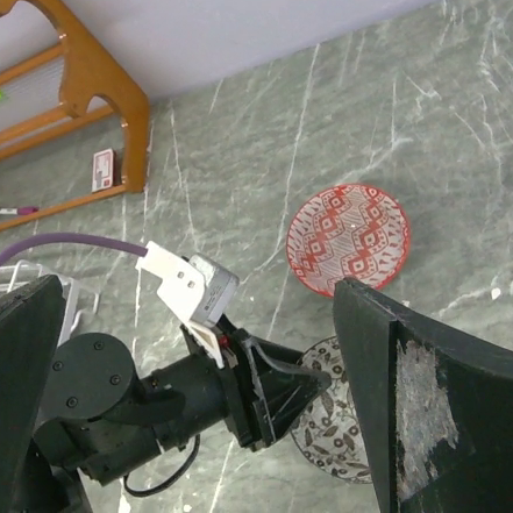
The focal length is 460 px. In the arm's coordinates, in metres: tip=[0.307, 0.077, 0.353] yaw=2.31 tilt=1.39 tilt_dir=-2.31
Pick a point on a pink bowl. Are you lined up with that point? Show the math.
Pink bowl: pixel (351, 230)
Going straight down, the gripper lands at: (386, 403)
Error right in the picture ≈ -0.004 m
Error up in the picture ≈ 0.173 m
Picture right, in the arm's axes = (cos(yaw), sin(yaw)) = (cos(2.31), sin(2.31)) = (-0.674, 0.739)
Picture up, in the arm's axes = (-sin(yaw), cos(yaw)) = (-0.739, -0.674)
Move = error right × picture right + error up × picture up = -0.004 × (-0.674, 0.739) + 0.173 × (-0.739, -0.674) = (-0.125, -0.120) m
Goal = tip + move = (0.307, 0.077) + (-0.125, -0.120) = (0.182, -0.043) m
Length of the move = √((-0.125)² + (-0.120)²) = 0.173 m
Lined up (within 0.02 m)? 0.173 ≥ 0.02, so no
